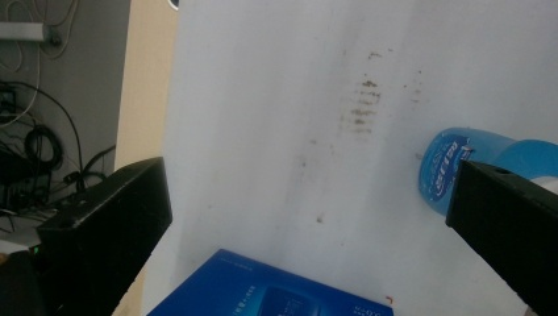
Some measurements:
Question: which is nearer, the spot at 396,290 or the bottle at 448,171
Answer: The bottle at 448,171.

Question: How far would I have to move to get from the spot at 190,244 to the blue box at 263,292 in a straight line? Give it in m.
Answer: Around 0.148 m.

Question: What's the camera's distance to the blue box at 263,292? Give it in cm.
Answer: Around 33.5 cm.

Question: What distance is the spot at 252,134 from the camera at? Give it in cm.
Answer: Around 37.8 cm.

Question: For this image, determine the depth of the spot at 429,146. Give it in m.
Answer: Around 0.323 m.

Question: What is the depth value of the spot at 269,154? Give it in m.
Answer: Around 0.376 m.

